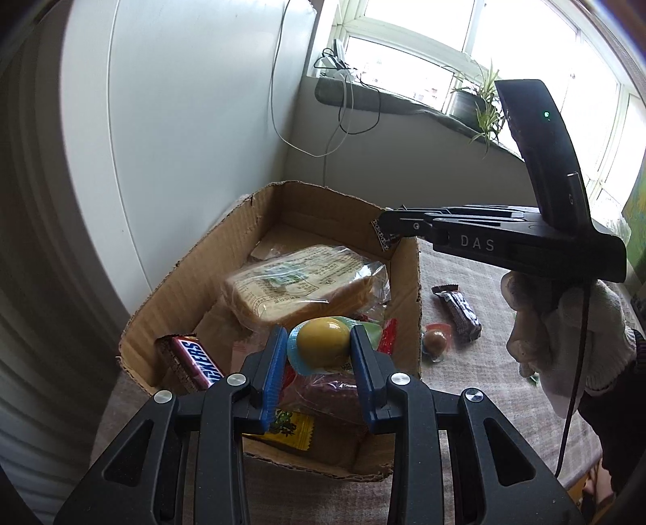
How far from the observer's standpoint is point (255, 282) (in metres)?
0.185

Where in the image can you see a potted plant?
[472,101]

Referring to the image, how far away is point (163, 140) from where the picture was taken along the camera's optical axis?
0.504 ft

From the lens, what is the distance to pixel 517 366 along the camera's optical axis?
0.220 metres

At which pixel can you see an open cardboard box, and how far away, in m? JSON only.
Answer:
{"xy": [182, 279], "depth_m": 0.162}

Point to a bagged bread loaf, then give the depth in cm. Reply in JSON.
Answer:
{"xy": [299, 283], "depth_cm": 18.1}

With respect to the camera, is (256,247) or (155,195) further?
(256,247)

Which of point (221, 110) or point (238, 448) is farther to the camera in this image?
point (221, 110)

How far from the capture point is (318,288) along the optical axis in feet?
0.559

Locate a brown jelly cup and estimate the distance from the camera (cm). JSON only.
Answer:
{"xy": [435, 342], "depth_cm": 21.3}

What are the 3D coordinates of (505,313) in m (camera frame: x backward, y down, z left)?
(-0.285, 0.066, -0.275)

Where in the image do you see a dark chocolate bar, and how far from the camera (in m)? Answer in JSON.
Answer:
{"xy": [460, 311], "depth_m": 0.245}

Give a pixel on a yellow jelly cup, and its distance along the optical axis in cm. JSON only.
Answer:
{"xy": [323, 341], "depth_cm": 11.3}

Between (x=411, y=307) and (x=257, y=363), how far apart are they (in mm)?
137

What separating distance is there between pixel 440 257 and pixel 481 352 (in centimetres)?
16.4

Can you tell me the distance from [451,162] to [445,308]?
56.3 centimetres

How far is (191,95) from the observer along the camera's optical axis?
0.163m

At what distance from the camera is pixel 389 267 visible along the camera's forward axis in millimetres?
292

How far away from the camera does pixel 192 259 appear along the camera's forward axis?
0.170m

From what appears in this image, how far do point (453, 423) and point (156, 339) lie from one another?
6.81 inches

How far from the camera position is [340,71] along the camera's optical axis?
54.2cm

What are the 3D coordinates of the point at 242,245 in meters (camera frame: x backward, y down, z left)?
(-0.241, -0.023, 0.077)

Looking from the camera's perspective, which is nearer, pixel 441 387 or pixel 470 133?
pixel 441 387
